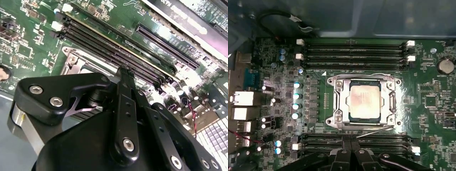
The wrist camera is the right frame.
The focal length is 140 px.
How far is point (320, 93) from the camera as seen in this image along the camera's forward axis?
0.196 meters

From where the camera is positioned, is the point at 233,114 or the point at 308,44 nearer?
the point at 233,114

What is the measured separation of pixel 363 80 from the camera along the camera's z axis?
7.52 inches

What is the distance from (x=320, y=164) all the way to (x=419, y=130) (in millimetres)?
151

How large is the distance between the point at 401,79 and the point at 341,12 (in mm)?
118

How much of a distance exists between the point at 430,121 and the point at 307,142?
0.168 metres

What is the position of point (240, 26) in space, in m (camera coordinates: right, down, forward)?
(-0.103, -0.061, 0.142)

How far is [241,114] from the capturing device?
0.545 ft

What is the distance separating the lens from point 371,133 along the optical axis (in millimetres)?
187

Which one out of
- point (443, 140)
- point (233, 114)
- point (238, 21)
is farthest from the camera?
point (443, 140)

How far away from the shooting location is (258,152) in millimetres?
188

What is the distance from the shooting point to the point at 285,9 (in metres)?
0.148

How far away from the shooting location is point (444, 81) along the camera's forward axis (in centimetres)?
19.6

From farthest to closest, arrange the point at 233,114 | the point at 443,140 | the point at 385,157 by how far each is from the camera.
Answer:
the point at 443,140, the point at 233,114, the point at 385,157

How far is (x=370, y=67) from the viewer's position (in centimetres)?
19.6

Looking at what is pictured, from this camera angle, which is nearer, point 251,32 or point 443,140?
point 251,32

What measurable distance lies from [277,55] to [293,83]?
47 mm

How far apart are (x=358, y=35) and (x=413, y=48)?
0.268ft

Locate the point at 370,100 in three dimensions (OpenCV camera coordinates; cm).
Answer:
(3.9, 1.8, 18.6)

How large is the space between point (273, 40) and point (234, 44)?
0.064 meters

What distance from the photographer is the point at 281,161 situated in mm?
187

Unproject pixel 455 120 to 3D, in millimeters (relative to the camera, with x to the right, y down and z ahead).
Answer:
(155, 45, 190)
